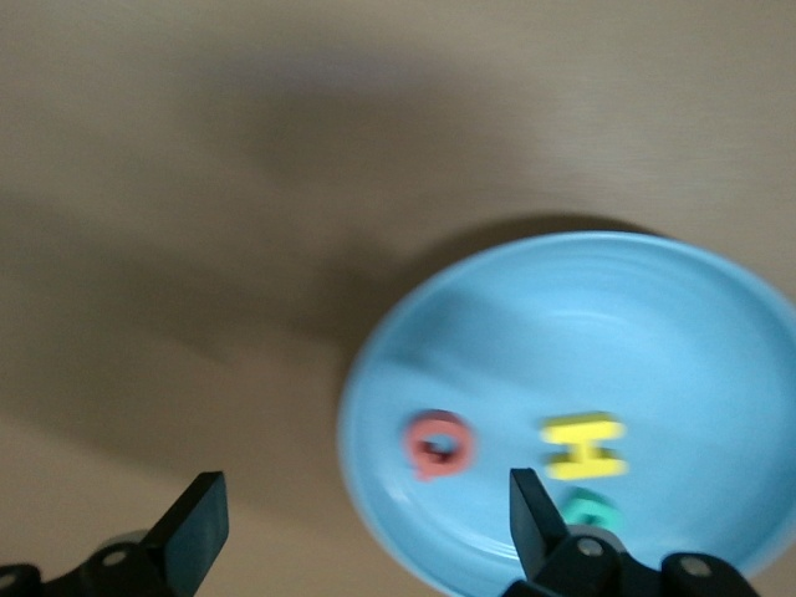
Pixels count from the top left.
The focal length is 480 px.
[request] how far forward along the gripper's axis is the blue plate at pixel [597, 323] relative to the finger tips
Use cm.
[reply] 4.6 cm
[request] How far across, left or right, is the blue plate at pixel [597, 323] from the jaws? Use cm.
[reply] right: 9.5 cm
[request] Using the camera on the wrist, should the hand be nudged up or down to point right at the blue plate at pixel [597, 323]?
[reply] up
